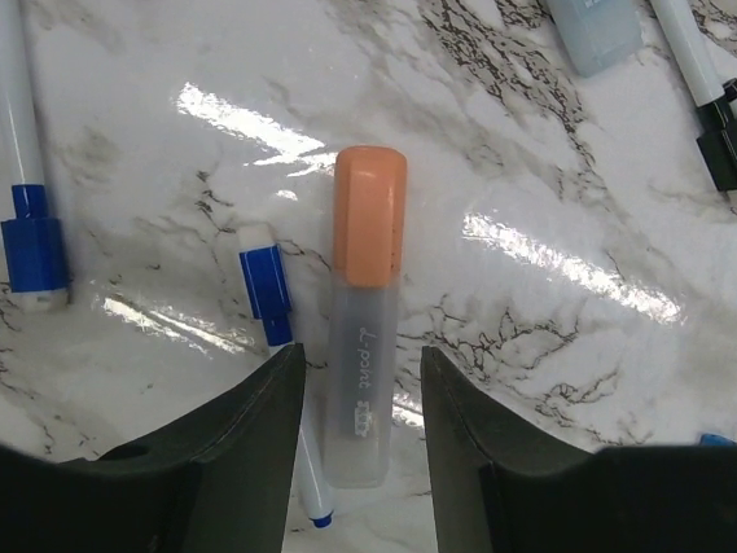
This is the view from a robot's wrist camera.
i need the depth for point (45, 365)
175 mm.
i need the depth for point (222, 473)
72 mm.
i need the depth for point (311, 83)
173 mm.
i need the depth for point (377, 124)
176 mm.
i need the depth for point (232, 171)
174 mm.
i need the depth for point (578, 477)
37 mm.
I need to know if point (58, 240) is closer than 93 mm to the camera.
No.
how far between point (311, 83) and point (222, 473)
137 mm.
